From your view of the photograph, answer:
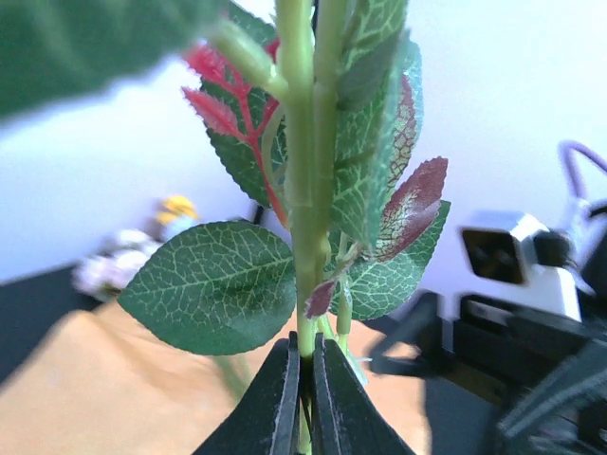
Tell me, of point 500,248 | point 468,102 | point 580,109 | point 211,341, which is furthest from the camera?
point 468,102

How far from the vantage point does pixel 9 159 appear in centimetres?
50.3

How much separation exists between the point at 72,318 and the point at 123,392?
0.438 ft

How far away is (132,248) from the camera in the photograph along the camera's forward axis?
658 mm

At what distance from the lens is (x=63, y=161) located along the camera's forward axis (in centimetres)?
55.9

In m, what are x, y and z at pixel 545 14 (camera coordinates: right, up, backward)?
(0.378, 0.338, -0.577)

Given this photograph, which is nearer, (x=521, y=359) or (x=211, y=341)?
(x=211, y=341)

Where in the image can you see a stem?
[302, 237]

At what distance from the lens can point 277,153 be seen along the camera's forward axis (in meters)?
0.101

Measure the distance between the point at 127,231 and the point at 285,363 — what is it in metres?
0.684

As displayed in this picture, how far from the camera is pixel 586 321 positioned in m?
0.231

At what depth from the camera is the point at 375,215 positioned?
0.260 feet

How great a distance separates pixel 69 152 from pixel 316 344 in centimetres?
61.2

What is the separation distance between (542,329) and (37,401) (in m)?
0.528

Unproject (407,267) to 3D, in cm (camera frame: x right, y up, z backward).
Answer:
(3.5, -1.3, -12.8)

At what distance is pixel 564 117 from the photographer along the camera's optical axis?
0.597 metres

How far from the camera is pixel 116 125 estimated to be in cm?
59.6

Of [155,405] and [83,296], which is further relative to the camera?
[83,296]
